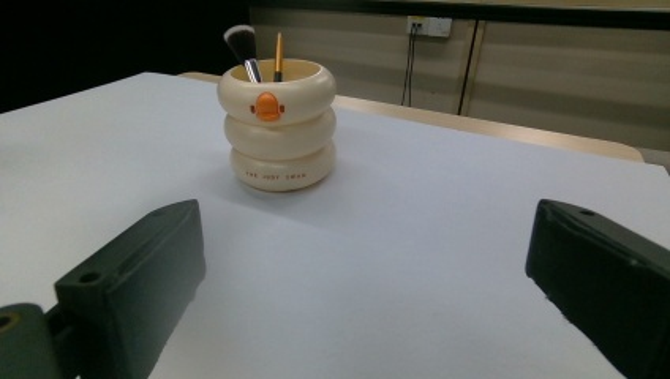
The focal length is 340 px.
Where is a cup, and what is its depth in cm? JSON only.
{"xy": [280, 122], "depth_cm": 27.0}
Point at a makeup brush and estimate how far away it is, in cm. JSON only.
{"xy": [240, 35], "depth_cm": 30.0}
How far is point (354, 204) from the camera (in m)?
0.30
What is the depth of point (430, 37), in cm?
139.9
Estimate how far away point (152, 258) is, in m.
0.07
